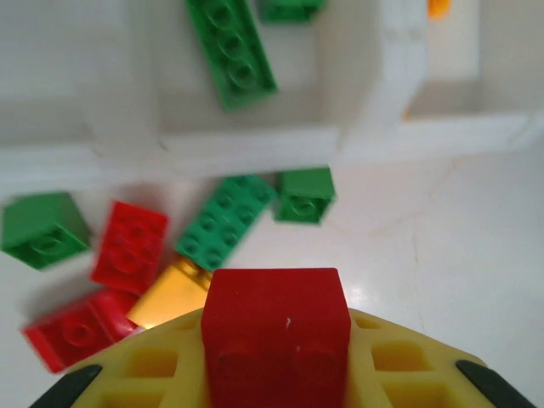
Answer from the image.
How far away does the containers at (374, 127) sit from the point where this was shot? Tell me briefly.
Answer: Close to 18.0 cm.
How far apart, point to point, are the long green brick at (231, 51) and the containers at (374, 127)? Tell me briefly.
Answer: Roughly 8.8 cm in a straight line.
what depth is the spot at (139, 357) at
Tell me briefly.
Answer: Roughly 6.7 cm.
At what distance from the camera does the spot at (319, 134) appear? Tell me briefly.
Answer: Roughly 17.9 cm.
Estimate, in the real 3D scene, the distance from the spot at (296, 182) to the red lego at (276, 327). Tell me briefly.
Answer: Around 13.2 cm.
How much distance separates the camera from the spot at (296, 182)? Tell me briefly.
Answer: Depth: 19.7 cm.
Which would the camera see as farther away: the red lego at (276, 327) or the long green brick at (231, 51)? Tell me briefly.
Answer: The long green brick is more distant.
